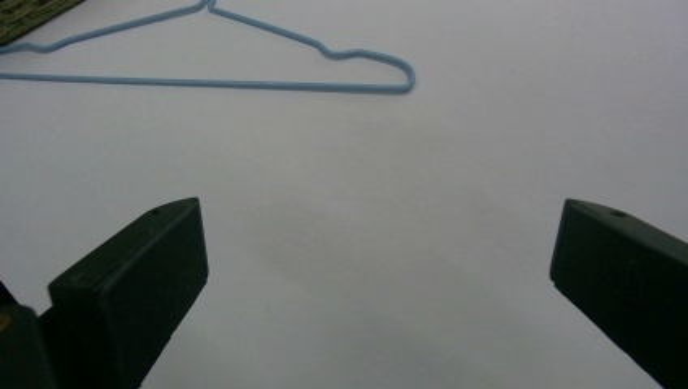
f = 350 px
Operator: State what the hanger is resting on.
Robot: The hanger is resting on a plain, whitish surface.
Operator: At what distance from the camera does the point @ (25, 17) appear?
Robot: about 32.6 centimetres
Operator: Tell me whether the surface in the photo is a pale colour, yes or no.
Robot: Yes, the surface is pale.
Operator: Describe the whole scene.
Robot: A blue clothes hanger lies on a plain whitish surface near the top of the view, partly cut off by the edge. A dark greenish-brown textured item shows in the top left corner. The two dark jaws of the gripper are open at the lower left and right, with nothing between them.
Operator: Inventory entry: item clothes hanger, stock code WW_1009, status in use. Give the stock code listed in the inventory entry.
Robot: The stock code listed is WW_1009.
